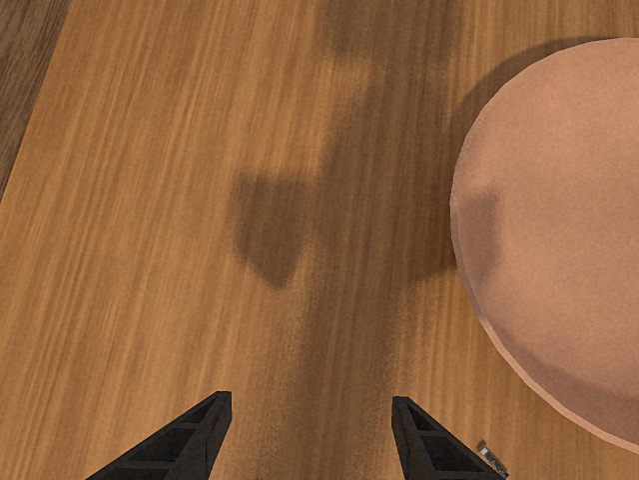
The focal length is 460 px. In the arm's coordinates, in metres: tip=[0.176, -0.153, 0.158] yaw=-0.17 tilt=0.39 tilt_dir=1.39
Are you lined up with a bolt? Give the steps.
Bolt: pixel (492, 461)
Spot straight below the gripper: (315, 392)
Gap right in the picture ≈ 0.082 m
Gap up in the picture ≈ -0.028 m
Picture right, in the arm's axes = (cos(yaw), sin(yaw)) = (cos(-0.17), sin(-0.17)) = (0.986, -0.169)
Picture up, in the arm's axes = (-sin(yaw), cos(yaw)) = (0.169, 0.986)
Move = gap right × picture right + gap up × picture up = 0.082 × (0.986, -0.169) + (-0.028) × (0.169, 0.986) = (0.076, -0.041) m
Target = tip + move = (0.176, -0.153) + (0.076, -0.041) = (0.252, -0.194) m
Length of the move = √(0.076² + (-0.041)²) = 0.086 m
Lined up (within 0.02 m)? 0.086 ≥ 0.02, so no
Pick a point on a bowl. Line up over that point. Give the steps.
Bowl: pixel (559, 231)
Spot straight below the gripper: (315, 392)
Gap right in the picture ≈ 0.124 m
Gap up in the picture ≈ 0.083 m
Picture right, in the arm's axes = (cos(yaw), sin(yaw)) = (cos(-0.17), sin(-0.17)) = (0.986, -0.169)
Picture up, in the arm's axes = (-sin(yaw), cos(yaw)) = (0.169, 0.986)
Move = gap right × picture right + gap up × picture up = 0.124 × (0.986, -0.169) + 0.083 × (0.169, 0.986) = (0.136, 0.061) m
Target = tip + move = (0.176, -0.153) + (0.136, 0.061) = (0.312, -0.092) m
Length of the move = √(0.136² + 0.061²) = 0.149 m
Lined up to begin with (within 0.02 m)? 0.149 ≥ 0.02, so no
